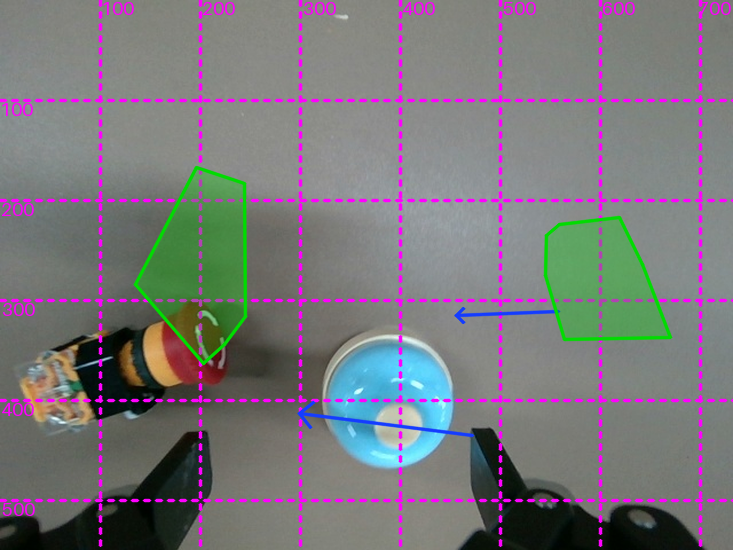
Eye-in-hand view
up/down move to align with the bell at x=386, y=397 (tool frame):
Up: 5mm.
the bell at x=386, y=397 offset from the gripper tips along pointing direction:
25mm.
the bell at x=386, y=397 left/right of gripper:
Right.
